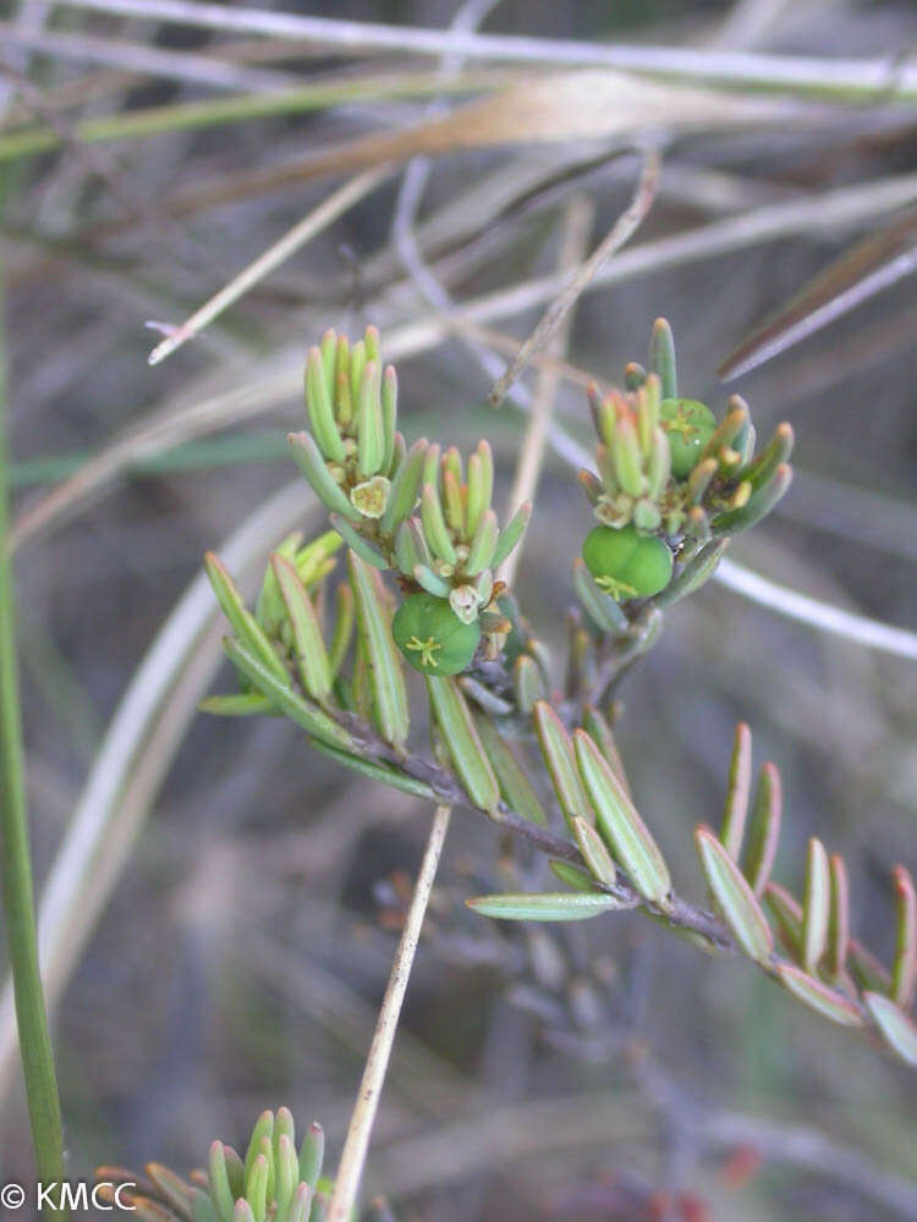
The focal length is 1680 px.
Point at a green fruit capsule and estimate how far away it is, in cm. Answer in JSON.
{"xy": [627, 562], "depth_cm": 8.3}
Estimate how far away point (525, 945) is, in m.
0.12
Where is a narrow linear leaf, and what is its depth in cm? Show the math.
Pixel: (379, 653)
Opposite edges: (352, 552), (401, 748)
Size in the image = √((401 − 352)² + (748 − 552)²) = 202 px
Physical size ≈ 1.1 cm
Depth = focal length × physical size ÷ size in the image = 1680 × 1.1 ÷ 202 = 9.1 cm
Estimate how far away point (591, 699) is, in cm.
10.1
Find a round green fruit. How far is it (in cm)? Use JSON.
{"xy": [434, 636], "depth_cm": 8.4}
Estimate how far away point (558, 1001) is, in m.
0.12
